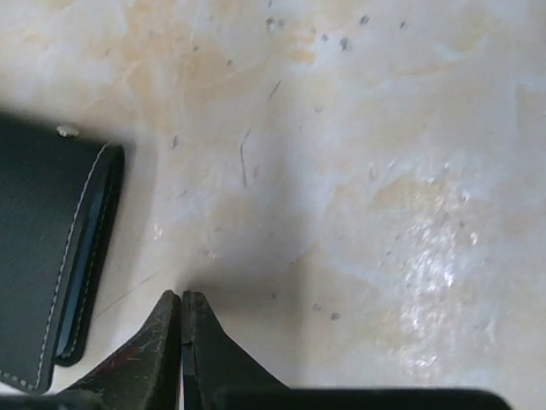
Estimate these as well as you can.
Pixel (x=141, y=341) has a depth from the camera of 98 mm.
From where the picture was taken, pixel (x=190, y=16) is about 145 mm away.
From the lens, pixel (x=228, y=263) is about 148 mm away.
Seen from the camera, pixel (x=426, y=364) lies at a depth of 147 mm.
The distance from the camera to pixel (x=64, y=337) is 142 mm.
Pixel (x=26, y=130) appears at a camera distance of 135 mm.
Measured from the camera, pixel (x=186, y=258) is 149 mm away.
